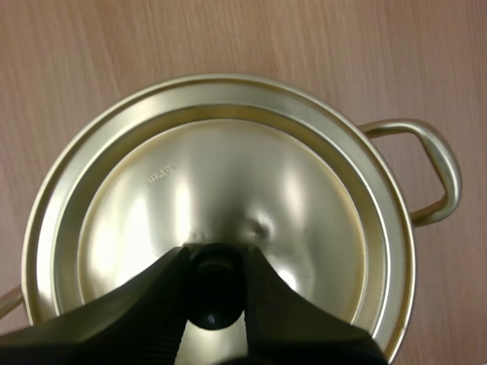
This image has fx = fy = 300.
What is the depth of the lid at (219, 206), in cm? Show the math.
Actual span ≈ 17.3 cm
Endpoints: (41, 189), (410, 226)
Span in pixels = √((410 − 41)² + (226 − 189)²) = 371 px
Depth = focal length × actual span ÷ span in pixels = 300 × 17.3 ÷ 371 = 14.0 cm
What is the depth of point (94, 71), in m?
0.199
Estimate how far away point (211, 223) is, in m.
0.144
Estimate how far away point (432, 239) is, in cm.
22.1
